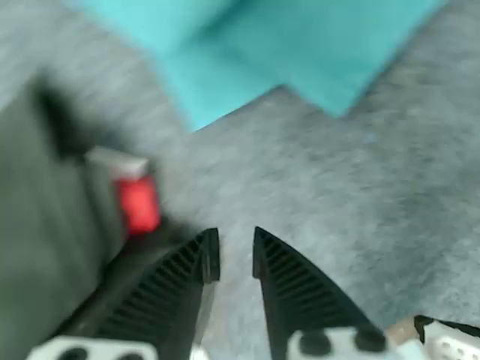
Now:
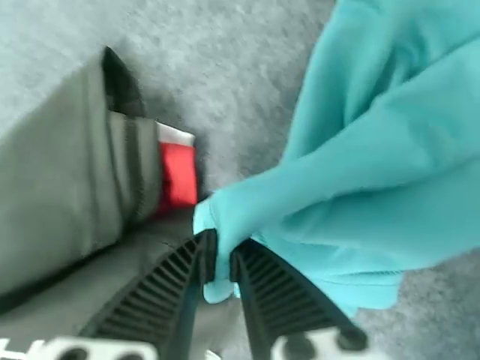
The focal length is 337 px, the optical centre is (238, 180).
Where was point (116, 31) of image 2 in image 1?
[34, 58]
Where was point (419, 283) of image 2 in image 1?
[349, 259]
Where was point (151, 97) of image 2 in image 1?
[91, 127]
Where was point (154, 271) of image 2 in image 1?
on the gripper
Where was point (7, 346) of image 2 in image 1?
out of view
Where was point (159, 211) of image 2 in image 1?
[128, 243]
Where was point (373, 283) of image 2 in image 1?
hidden
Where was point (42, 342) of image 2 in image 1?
out of view
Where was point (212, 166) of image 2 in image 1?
[167, 188]
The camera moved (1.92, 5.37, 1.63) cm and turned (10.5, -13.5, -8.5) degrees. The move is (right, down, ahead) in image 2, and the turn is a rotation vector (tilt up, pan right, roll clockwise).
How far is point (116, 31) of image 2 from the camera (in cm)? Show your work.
Match in image 1: (34, 58)
Lens distortion: small
Without the rotation = (34, 58) rotated by (-10.5, 13.5, 8.5) degrees = (150, 113)
Disparity in y = 113 - 31 = 82 px
Pixels from centre = 113 - 180 = -67 px
Depth = (focal length × move down - pixels from centre × move ahead) / disparity = (337 × 5.37 - (-67) × 1.63) / 82 = (1809.69 - (-109.21)) / 82 = 1918.9 / 82 = 23.4 cm
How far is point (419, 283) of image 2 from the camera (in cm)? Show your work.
Match in image 1: (349, 259)
Lens distortion: small
Without the rotation = (349, 259) rotated by (-10.5, 13.5, 8.5) degrees = (437, 368)
Disparity in y = 368 - 283 = 85 px
Pixels from centre = 368 - 180 = 188 px
Depth = (focal length × move down - pixels from centre × move ahead) / disparity = (337 × 5.37 - 188 × 1.63) / 85 = (1809.69 - 306.44) / 85 = 1503.25 / 85 = 17.7 cm
